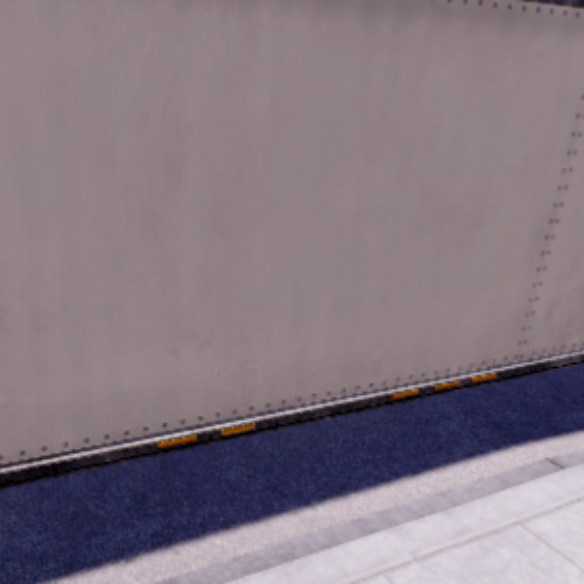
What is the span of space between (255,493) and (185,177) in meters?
2.96

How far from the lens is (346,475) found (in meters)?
5.75

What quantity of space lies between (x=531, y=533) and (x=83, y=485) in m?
3.46

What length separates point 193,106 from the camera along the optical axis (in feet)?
11.1

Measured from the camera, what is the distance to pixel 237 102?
3.51 meters

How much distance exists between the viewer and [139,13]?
312 cm

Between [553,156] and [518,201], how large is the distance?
39 cm

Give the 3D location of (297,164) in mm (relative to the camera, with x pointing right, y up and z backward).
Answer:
(6, 695, -3826)

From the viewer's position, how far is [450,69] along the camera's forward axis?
421 cm

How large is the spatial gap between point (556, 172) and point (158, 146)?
3.00 metres

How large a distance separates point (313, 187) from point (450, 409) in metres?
3.98

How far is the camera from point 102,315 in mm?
3447

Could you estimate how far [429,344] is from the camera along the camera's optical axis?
16.1 feet

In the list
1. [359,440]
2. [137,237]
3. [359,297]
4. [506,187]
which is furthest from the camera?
[359,440]

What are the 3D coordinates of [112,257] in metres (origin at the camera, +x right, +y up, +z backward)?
(-0.94, 0.17, -3.38)

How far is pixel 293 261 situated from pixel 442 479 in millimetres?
2881

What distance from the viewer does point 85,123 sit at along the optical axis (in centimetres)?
312

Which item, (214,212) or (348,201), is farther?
(348,201)

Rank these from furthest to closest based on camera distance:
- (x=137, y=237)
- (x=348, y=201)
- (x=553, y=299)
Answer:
1. (x=553, y=299)
2. (x=348, y=201)
3. (x=137, y=237)

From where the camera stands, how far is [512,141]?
184 inches

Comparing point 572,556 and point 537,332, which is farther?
point 537,332

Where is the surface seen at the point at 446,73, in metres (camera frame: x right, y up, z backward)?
(0.88, 1.26, -4.20)

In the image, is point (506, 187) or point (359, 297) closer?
point (359, 297)
